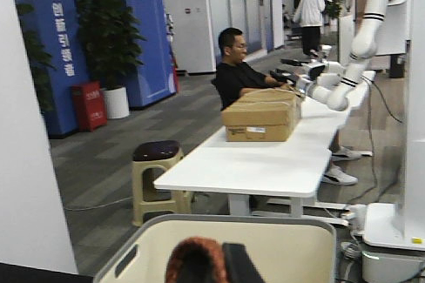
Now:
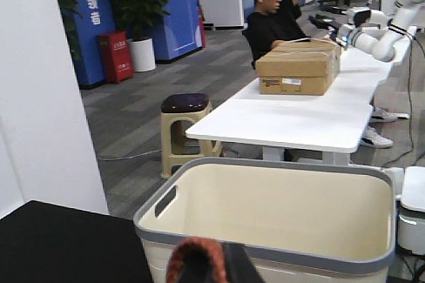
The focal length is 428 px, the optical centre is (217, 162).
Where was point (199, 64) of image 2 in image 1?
[172, 110]
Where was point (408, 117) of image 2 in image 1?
[371, 154]
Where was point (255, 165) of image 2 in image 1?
[212, 220]
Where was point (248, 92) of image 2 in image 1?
[215, 141]
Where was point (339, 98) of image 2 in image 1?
[300, 144]
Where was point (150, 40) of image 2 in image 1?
[123, 88]
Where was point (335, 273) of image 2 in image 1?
out of view
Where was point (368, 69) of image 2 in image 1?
[328, 114]
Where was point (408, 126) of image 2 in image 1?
[372, 163]
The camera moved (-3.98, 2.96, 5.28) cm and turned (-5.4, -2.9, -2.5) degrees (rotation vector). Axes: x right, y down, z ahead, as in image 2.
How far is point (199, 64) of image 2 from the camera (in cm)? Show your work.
Same point in image 1: (172, 110)
Lens distortion: small
Corrected for the turn = (172, 110) rotated by (5.4, 2.9, 2.5) degrees = (196, 67)
Disparity in x = 196 - 199 = -3 px, too small to triangulate
Depth by eye ≈ 626.7 cm
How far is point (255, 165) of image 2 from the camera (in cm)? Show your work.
Same point in image 1: (212, 220)
Lens distortion: small
Corrected for the turn = (212, 220) rotated by (5.4, 2.9, 2.5) degrees = (232, 180)
Disparity in x = 232 - 255 = -23 px
Pixels from centre = 232 - 217 = 15 px
Depth = (focal length × move right - pixels from centre × move ahead) / disparity = (428 × (-3.98) - 15 × 5.28) / (-23) = (-1703.44 - 79.2) / (-23) = -1782.64 / (-23) = 77.5 cm
